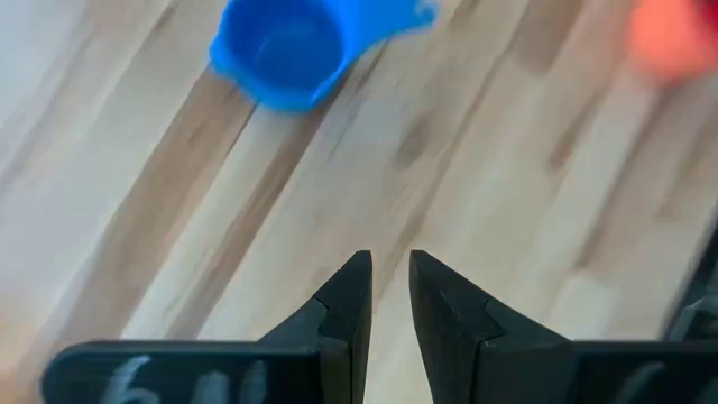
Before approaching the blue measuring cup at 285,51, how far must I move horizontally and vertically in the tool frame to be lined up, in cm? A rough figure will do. left by 6 centimetres and up by 7 centimetres
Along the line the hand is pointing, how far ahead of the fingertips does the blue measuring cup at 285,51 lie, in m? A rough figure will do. 0.18 metres
